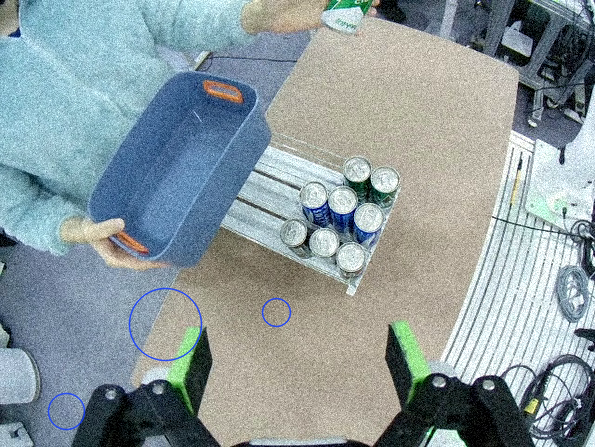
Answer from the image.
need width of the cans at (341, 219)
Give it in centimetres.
approximately 4.1 cm

